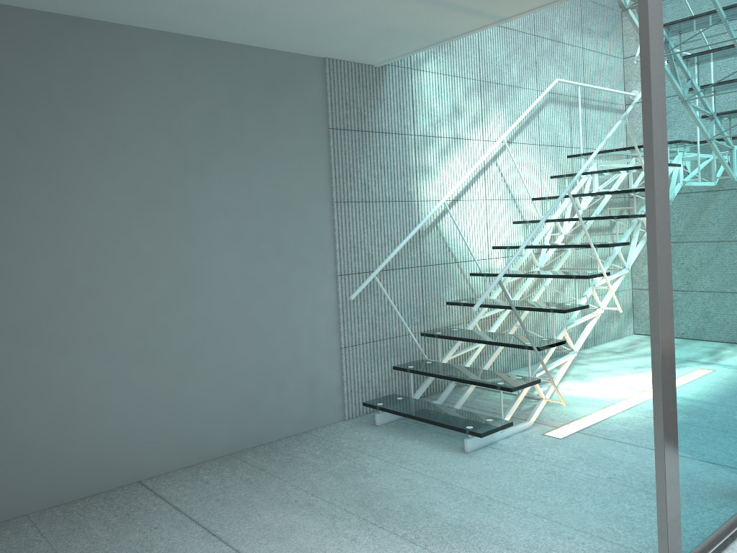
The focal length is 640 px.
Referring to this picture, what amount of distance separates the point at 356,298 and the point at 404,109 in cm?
118

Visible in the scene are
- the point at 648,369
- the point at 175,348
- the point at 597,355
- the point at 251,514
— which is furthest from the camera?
the point at 597,355

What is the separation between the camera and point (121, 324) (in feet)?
9.08

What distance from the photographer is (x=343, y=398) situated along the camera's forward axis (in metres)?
3.55

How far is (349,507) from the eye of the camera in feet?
7.95

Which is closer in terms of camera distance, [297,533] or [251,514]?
[297,533]

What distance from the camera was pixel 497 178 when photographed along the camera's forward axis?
14.5 feet

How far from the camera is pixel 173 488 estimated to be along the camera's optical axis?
271 cm

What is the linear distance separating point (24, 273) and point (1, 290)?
0.10 m

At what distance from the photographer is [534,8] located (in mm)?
2860

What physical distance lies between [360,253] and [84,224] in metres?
1.50

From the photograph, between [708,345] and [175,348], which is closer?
[708,345]

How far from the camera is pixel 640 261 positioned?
557cm

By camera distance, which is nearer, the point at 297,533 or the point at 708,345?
the point at 708,345

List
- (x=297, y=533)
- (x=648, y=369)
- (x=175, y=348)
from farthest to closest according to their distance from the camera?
(x=648, y=369) > (x=175, y=348) > (x=297, y=533)

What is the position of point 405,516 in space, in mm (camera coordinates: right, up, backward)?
(135, -957, -2327)

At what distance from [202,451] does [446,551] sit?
4.60 feet

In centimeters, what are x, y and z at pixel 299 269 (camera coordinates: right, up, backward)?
(-37, -8, -337)

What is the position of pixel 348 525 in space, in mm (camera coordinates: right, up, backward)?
(-71, -969, -2282)

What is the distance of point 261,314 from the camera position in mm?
3220

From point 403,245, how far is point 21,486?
2192 millimetres

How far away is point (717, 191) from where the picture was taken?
2.03 meters

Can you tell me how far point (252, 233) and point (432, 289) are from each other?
1310mm
